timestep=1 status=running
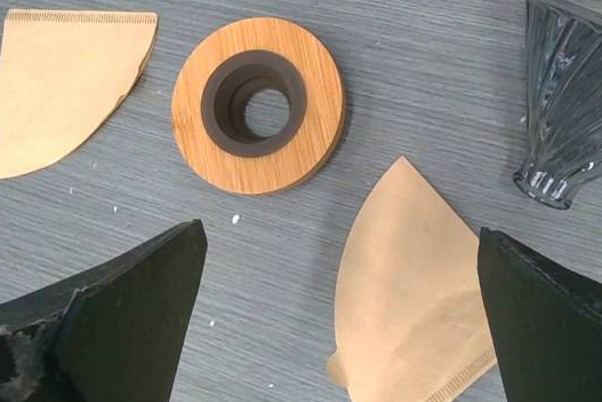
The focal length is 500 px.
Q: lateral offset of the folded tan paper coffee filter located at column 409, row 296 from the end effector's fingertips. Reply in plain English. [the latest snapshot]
Looks like 37 mm right.
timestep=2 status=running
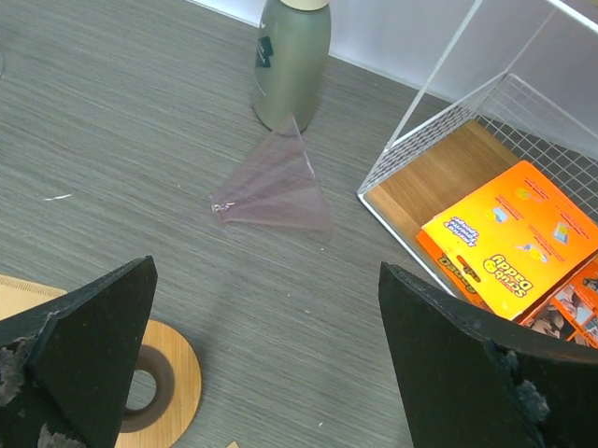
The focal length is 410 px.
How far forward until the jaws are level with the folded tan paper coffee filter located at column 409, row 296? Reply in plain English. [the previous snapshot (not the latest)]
42 mm or so.
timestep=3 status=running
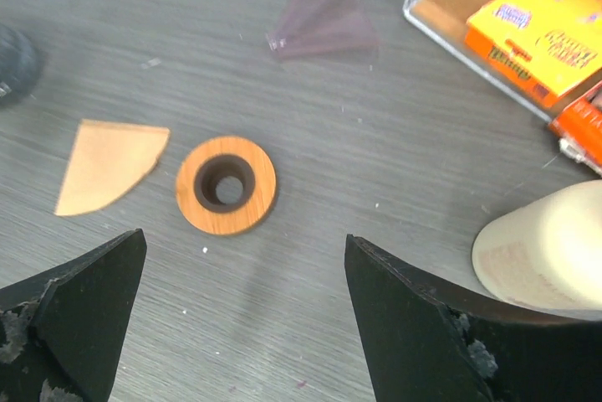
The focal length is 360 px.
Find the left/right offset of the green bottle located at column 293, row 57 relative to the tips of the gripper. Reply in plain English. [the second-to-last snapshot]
Close to 21 mm right.
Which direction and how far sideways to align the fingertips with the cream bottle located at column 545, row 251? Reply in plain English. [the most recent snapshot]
I'd say 184 mm right.
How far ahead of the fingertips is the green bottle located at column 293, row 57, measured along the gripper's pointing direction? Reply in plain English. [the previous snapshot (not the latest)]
That'd be 264 mm.
